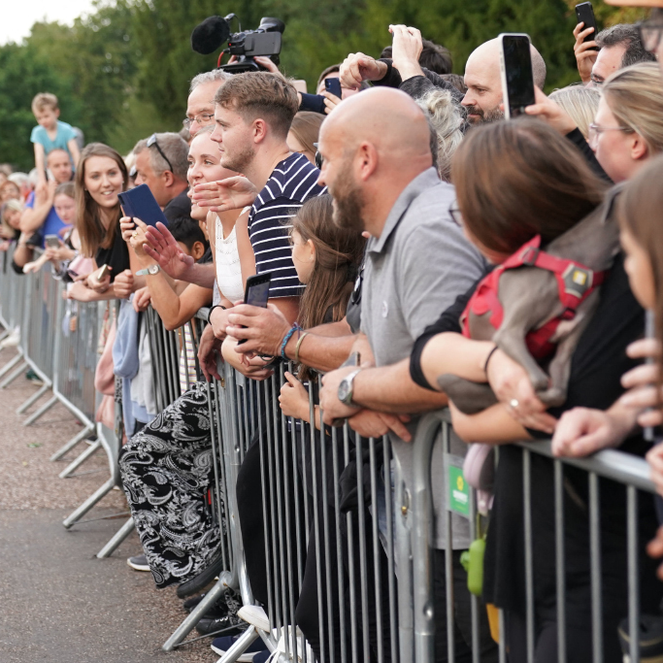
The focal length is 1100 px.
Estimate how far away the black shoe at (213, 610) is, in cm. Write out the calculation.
Edge pixels: (183, 602), (228, 610)
Real size across the view ≈ 20.1 cm
Size in pixels = √((228 − 183)² + (610 − 602)²) = 46 px
Distance = focal length × real size / size in pixels = 1100 × 20.1 / 46 = 480.7 cm
